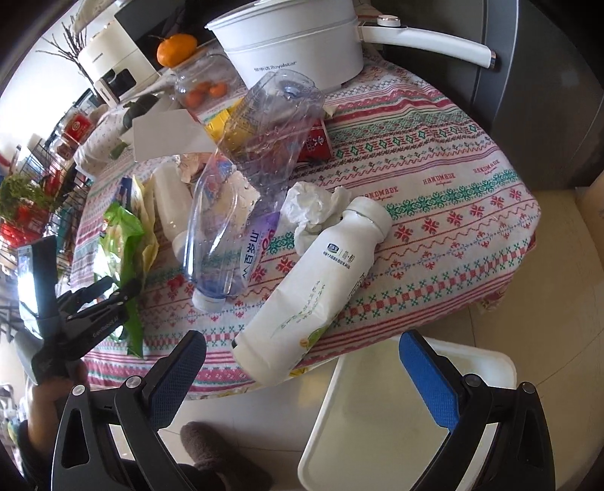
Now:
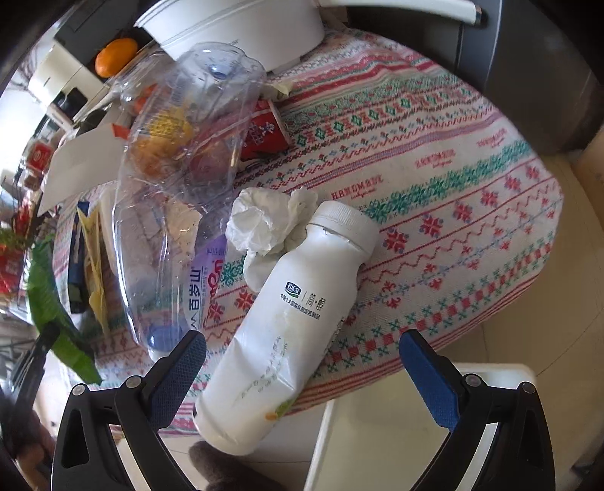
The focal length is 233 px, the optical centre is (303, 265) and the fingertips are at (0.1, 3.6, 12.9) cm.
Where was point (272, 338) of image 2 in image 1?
[312, 282]
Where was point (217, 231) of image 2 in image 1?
[274, 209]
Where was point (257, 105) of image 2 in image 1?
[314, 122]
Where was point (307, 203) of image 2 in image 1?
[343, 198]
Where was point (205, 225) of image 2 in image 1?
[265, 203]
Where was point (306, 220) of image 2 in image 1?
[340, 211]
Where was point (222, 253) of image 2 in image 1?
[275, 225]
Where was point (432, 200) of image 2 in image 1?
[433, 208]
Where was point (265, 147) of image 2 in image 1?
[314, 154]
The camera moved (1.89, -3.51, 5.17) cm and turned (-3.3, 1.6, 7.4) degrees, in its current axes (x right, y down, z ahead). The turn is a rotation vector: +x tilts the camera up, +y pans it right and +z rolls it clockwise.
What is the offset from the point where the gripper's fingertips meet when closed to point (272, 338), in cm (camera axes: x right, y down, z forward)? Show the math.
Match in image 1: (312, 282)
Lens distortion: small
With the camera's turn undone = (312, 282) rotated by (3.3, -1.6, -7.4) degrees = (307, 268)
Shift in y = 268 - 338 = -70 px
Pixels from centre = 268 - 265 = 3 px
Depth = (focal length × move down - pixels from centre × move ahead) / shift = (233 × (-3.51) - 3 × 5.17) / (-70) = (-817.83 - 15.51) / (-70) = -833.34 / (-70) = 11.9 cm
Right of the camera ≈ -1.7 cm
Down from the camera ≈ 3.9 cm
Offset = (right, down, depth) - fingertips = (-1.7, 3.9, 11.9) - (0.1, 3.6, 12.9) = (-1.8, 0.3, -1.0) cm
Between the fingers? yes
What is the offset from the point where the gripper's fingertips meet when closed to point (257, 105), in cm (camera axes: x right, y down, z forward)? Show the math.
Match in image 1: (314, 122)
Lens distortion: too large to triangulate
Estimated depth ≈ 14.4 cm
Right of the camera ≈ -3.5 cm
Down from the camera ≈ -12.2 cm
Offset = (right, down, depth) - fingertips = (-3.5, -12.2, 14.4) - (0.1, 3.6, 12.9) = (-3.6, -15.8, 1.5) cm
Between the fingers? no
